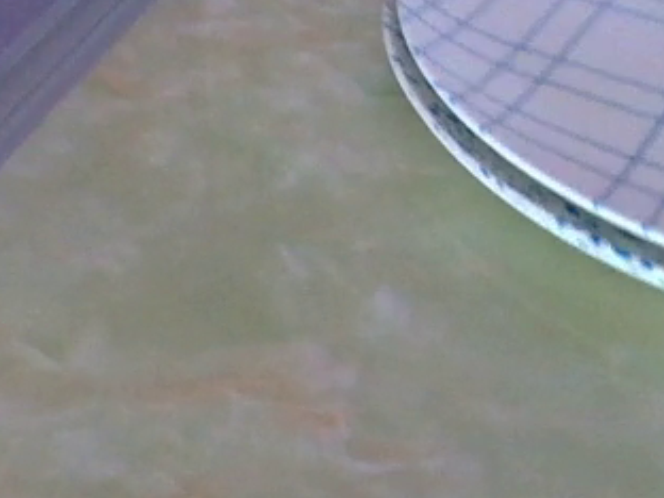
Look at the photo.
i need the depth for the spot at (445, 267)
Approx. 9.0 inches.
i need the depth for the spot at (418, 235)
Approx. 9.4 inches.
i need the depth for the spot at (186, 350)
Approx. 8.2 inches.
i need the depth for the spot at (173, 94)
Approx. 11.1 inches.
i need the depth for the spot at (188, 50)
Approx. 11.9 inches.
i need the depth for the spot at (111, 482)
Approx. 7.2 inches.
